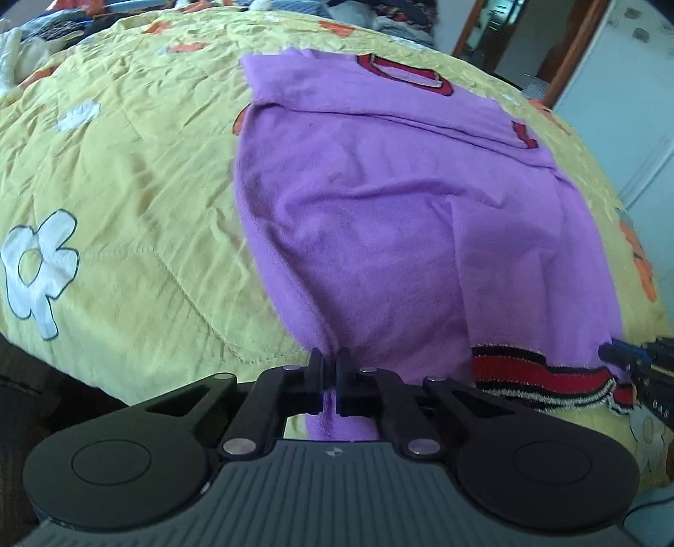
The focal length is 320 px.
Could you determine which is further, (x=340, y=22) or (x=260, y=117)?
(x=340, y=22)

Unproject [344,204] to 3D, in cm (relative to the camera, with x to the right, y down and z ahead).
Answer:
(0.9, -5.8, 22.9)

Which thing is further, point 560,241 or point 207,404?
point 560,241

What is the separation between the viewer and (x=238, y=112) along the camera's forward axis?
0.283 meters

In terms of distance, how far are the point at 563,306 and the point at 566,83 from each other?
5.225ft

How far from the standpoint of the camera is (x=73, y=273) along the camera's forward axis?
0.159 m

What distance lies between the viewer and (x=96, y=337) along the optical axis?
151mm

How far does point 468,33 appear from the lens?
170.9cm

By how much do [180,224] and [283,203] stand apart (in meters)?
0.075

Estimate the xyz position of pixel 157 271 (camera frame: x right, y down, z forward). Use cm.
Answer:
(-11.0, -0.7, 17.6)

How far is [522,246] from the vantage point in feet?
0.783

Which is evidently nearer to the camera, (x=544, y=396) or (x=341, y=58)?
(x=544, y=396)

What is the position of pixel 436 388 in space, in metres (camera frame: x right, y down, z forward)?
(0.031, 0.032, 0.088)

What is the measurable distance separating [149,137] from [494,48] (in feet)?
14.741

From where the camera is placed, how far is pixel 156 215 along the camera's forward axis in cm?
19.7

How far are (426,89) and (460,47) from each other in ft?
7.454

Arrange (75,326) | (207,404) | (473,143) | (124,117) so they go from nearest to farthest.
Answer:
(207,404) < (75,326) < (124,117) < (473,143)

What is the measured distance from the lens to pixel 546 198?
1.043ft

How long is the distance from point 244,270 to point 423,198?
16.0 cm

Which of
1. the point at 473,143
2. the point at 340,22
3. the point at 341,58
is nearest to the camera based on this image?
the point at 473,143

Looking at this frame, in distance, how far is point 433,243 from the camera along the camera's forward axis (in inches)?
8.87

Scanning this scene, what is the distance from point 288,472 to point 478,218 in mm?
247

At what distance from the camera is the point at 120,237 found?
18.1cm
